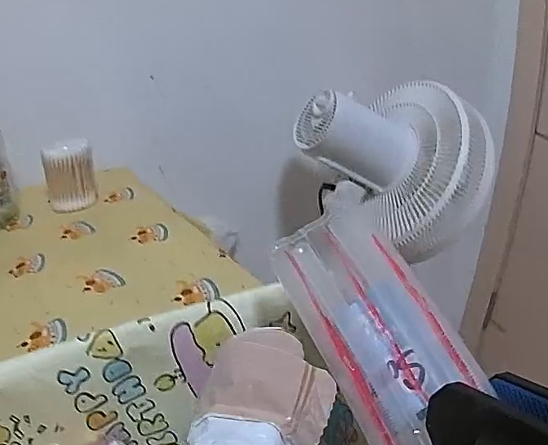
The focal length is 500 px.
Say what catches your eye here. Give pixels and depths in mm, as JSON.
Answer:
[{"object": "yellow cartoon-print fabric bin", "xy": [87, 381], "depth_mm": 164}]

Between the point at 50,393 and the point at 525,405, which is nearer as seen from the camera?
the point at 525,405

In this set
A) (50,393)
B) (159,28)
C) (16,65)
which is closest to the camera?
(50,393)

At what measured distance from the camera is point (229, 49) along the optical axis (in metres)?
0.709

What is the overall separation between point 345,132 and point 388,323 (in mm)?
536

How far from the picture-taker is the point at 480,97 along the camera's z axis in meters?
1.057

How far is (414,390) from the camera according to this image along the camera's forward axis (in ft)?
0.405

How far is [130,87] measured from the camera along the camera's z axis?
64.6 cm

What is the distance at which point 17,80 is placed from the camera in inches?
21.91

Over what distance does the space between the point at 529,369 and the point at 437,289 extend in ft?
1.066

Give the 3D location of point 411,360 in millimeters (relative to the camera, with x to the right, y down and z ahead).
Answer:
(38, 36, 128)

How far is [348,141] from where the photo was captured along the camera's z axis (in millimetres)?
655

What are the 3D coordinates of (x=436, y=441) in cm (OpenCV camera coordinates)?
(4.1, 5.0, 10.8)

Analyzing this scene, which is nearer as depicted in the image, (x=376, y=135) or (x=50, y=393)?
(x=50, y=393)

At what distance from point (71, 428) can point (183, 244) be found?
0.289 meters

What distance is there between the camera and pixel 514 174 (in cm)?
110.4

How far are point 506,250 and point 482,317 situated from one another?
213mm

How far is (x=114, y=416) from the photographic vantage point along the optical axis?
0.568ft
